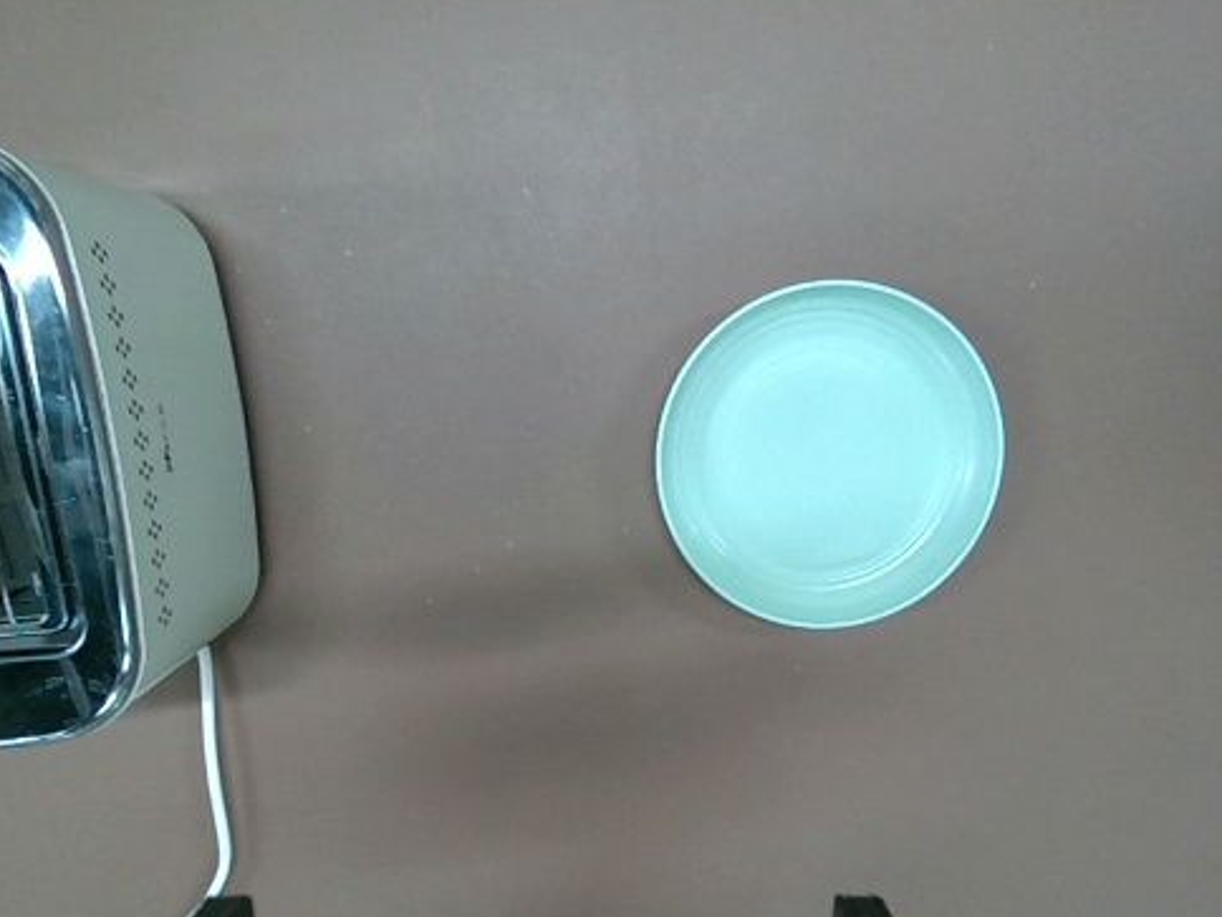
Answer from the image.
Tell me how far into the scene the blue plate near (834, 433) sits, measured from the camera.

Roughly 57.2 cm

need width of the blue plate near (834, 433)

Roughly 19.8 cm

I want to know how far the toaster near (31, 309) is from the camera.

Roughly 37.8 cm

